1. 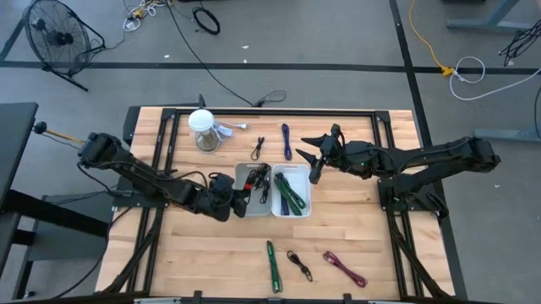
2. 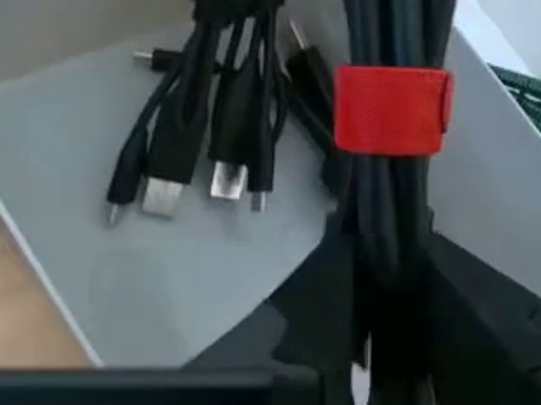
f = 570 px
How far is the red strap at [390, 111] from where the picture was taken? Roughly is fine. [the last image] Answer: Roughly 3 in.
